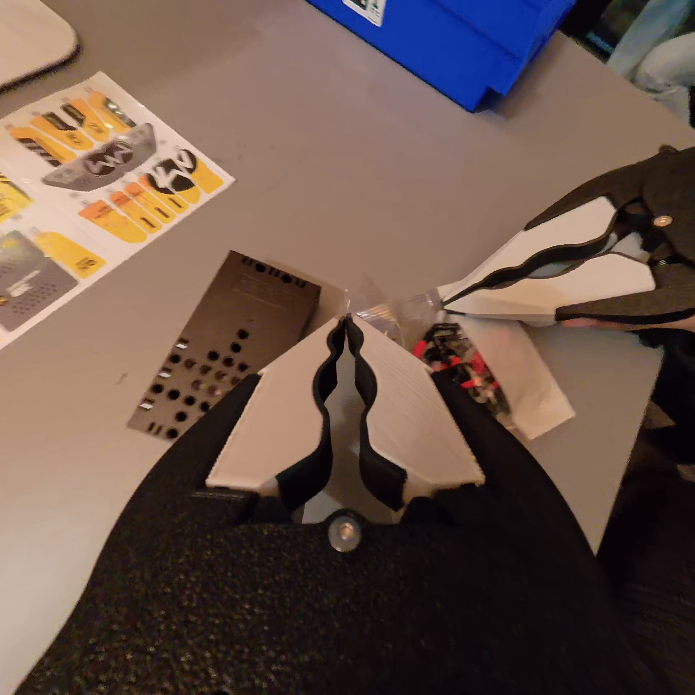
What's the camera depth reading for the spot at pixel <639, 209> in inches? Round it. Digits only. 6
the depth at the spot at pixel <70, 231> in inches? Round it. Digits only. 7
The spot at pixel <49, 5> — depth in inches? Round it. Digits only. 9
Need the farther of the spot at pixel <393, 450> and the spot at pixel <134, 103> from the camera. spot at pixel <134, 103>
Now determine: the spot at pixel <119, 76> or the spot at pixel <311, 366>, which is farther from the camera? spot at pixel <119, 76>
